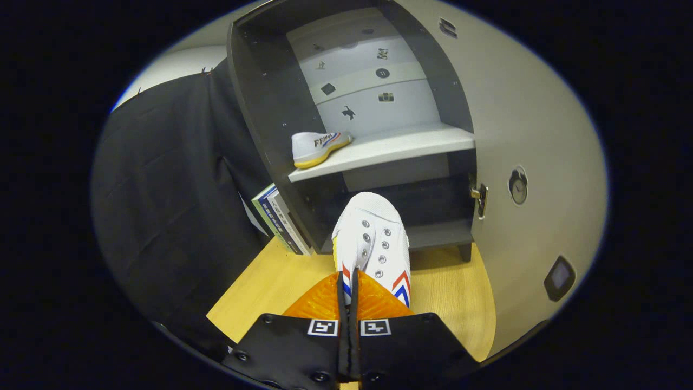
Q: I want the one farther from the camera, the shelf seen at column 400, row 147 or the surface at column 341, row 100. Format: JSON
A: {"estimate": "surface at column 341, row 100"}
Q: i need the depth for the surface at column 396, row 184
(Unit: cm) Round it. Format: JSON
A: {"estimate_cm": 52}
Q: The surface at column 390, row 300 is how far from the camera, in cm? Round it. Format: JSON
A: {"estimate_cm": 9}
